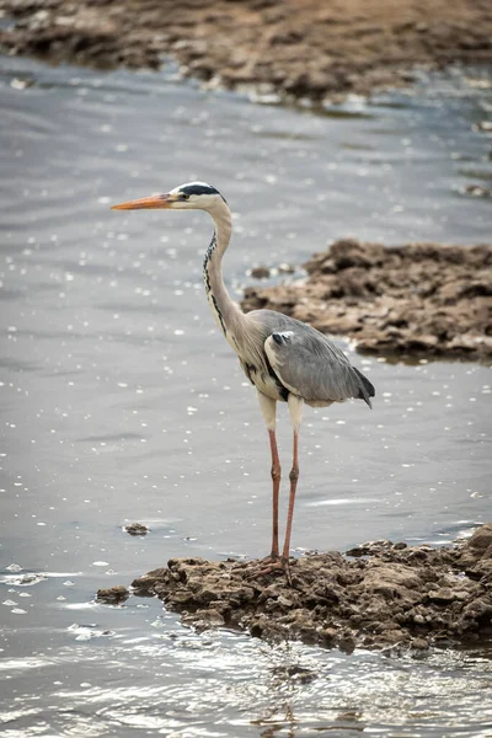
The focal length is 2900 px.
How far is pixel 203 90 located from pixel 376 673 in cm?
2796

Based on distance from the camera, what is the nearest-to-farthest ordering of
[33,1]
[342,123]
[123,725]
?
[123,725], [342,123], [33,1]

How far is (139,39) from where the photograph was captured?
44625 millimetres

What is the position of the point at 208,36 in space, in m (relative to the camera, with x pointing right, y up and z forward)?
(-0.58, 5.15, 44.84)

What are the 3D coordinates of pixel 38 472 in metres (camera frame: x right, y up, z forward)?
(-1.42, -0.71, 19.81)

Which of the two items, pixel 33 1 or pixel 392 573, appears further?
pixel 33 1

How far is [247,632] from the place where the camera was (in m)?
15.6

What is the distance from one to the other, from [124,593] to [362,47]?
29788 mm

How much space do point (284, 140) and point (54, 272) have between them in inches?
405

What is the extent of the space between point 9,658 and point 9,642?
0.32m

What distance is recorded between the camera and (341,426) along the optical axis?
2219 centimetres

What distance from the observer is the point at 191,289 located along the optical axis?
28.2 meters

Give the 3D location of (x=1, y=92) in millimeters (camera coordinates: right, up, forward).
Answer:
(-3434, 3884, 40781)

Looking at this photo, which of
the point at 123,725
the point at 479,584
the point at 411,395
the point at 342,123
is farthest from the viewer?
the point at 342,123

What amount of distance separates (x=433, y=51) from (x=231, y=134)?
881cm

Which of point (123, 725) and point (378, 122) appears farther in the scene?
point (378, 122)

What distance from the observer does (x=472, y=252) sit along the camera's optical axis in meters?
29.5

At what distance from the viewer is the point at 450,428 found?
22.0m

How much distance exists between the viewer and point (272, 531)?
58.2ft

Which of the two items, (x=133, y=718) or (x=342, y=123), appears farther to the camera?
(x=342, y=123)

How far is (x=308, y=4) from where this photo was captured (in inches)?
1829

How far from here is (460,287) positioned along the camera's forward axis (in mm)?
27594

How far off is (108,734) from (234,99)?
28.7 metres
